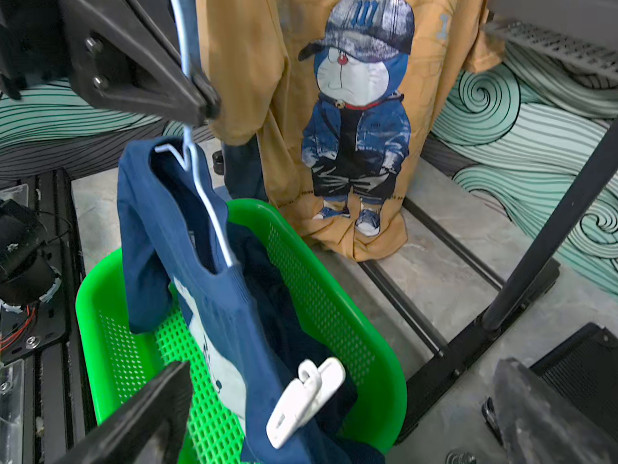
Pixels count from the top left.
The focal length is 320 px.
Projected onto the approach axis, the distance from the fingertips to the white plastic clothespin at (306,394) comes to 36 mm.
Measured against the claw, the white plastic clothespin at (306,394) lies left.
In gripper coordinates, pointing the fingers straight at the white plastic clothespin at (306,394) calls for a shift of 15 mm left and 63 mm down.
